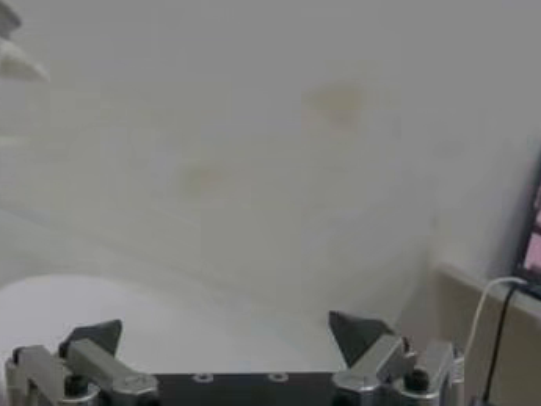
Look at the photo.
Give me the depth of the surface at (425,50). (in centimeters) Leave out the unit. 81.8
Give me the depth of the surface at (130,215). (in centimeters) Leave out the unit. 73.9
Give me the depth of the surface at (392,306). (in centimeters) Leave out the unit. 84.6
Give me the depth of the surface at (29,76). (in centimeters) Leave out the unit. 35.9
